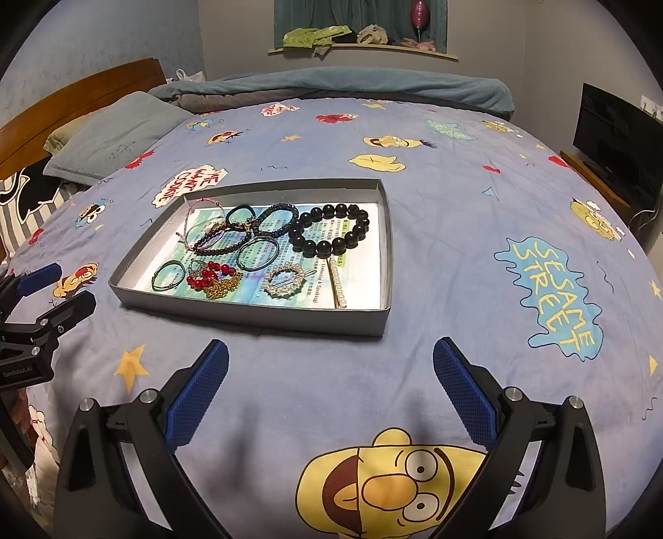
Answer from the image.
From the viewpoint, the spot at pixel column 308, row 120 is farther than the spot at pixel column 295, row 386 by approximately 0.51 meters.
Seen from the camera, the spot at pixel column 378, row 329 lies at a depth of 0.18 meters.
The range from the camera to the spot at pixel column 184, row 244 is 0.29 meters.
